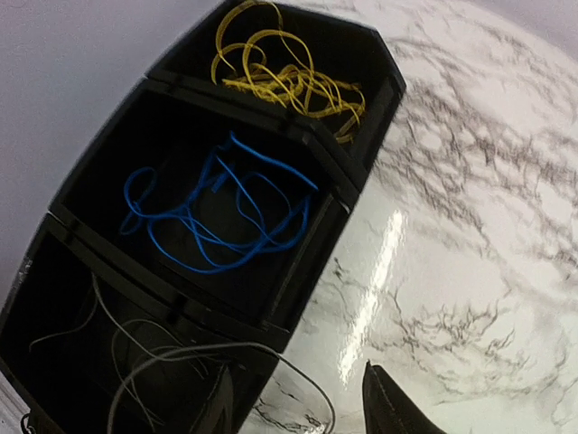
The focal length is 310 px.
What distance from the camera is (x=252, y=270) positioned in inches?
8.76

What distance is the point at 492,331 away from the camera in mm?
204

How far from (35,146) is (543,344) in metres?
0.532

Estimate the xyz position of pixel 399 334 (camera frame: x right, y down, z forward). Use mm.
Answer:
(78, 82, 208)

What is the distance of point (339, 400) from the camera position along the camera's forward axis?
0.194m

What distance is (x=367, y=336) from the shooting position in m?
0.208

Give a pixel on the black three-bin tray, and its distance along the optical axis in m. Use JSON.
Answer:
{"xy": [307, 262], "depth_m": 0.185}

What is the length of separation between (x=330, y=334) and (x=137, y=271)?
0.137 metres

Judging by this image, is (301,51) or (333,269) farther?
(301,51)

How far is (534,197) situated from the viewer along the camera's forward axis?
24.1cm

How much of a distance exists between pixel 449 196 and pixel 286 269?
16.1 cm

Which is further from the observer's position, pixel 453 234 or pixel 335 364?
pixel 453 234

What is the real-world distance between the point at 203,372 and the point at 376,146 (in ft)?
0.691

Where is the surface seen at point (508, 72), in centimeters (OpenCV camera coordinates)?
(28.0, -19.6, 29.7)

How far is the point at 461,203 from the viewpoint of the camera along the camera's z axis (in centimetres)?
24.0

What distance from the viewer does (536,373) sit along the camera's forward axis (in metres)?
0.188

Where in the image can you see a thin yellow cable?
(287,86)

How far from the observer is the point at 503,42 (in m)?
0.320
